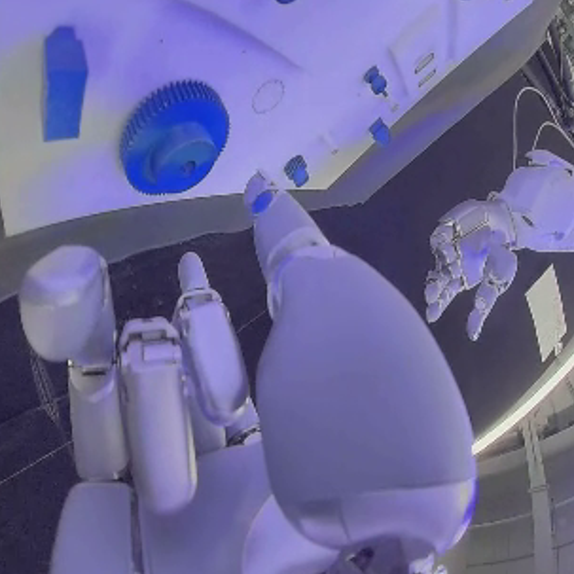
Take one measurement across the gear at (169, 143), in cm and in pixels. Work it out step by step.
Real span ≈ 5.6 cm
Opposite edges: (130, 183), (217, 96)
Span in the image = √((217 − 130)² + (183 − 96)²) = 123 px
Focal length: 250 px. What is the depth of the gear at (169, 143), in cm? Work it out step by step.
Distance from the camera = focal length × real span / span in the image = 250 × 5.6 / 123 = 11.4 cm
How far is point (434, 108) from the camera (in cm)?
33.8
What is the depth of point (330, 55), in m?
0.129
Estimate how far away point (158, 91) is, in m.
0.096
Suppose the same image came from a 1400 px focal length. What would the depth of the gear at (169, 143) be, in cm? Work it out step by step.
Distance from the camera = focal length × real span / span in the image = 1400 × 5.6 / 123 = 63.7 cm
